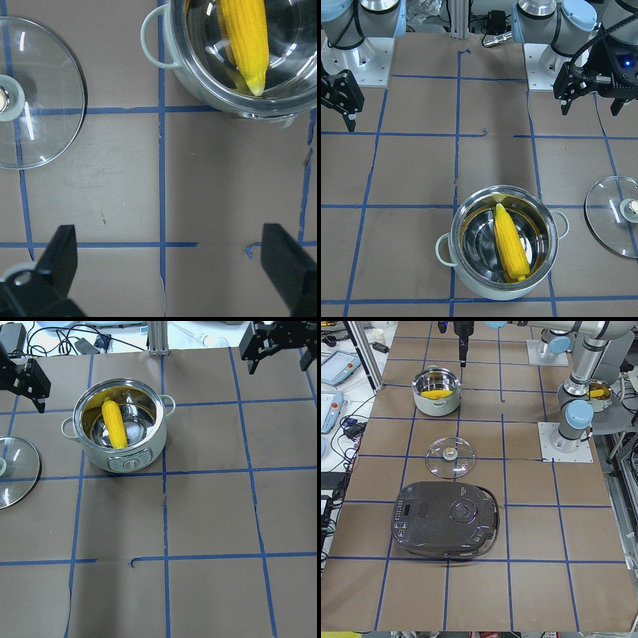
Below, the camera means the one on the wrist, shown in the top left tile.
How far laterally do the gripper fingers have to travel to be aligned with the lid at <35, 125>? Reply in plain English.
To line the gripper up with the lid at <35, 125>, it needs to move 199 mm to the left.
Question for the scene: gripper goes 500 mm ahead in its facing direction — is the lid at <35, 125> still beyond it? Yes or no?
No
